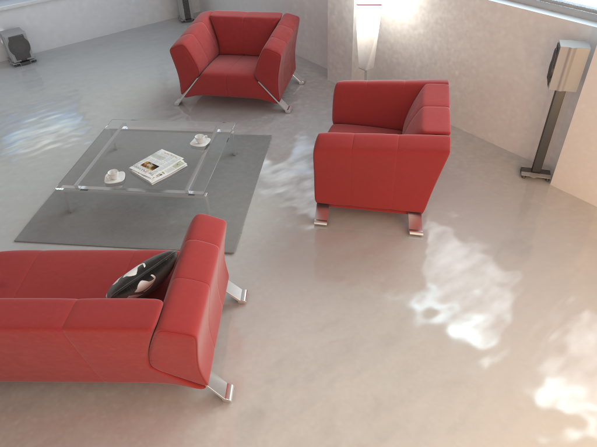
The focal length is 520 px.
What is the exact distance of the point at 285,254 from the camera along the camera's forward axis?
3695 mm

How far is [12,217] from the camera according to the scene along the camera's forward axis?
4.14m

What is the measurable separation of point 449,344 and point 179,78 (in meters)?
3.84

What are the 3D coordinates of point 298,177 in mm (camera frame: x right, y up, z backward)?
(3, 399, -4451)

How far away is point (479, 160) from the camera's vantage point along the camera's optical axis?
4.56 meters

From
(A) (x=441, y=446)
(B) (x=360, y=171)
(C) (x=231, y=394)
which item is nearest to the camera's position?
(A) (x=441, y=446)

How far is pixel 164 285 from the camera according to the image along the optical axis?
2961 mm

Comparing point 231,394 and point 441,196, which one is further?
point 441,196

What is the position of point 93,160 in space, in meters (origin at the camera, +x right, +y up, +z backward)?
(-1.67, 0.51, -4.21)

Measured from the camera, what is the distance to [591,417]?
2660 millimetres

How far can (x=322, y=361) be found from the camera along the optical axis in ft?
9.79

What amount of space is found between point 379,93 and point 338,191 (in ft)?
3.25

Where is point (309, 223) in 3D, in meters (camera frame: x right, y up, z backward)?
(0.09, 0.00, -3.95)

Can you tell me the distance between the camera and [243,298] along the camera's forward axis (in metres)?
3.33

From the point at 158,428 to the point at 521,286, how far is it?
2.38 metres

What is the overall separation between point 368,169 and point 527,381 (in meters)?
1.67

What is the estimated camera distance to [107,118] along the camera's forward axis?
17.8 feet

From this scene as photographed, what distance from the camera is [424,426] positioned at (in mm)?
2654

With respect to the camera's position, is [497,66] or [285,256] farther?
[497,66]

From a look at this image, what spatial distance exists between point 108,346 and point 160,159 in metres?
2.07

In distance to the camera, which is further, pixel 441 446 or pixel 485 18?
pixel 485 18

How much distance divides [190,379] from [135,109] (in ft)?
12.3

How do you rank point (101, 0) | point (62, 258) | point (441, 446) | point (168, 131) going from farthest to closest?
point (101, 0) → point (168, 131) → point (62, 258) → point (441, 446)
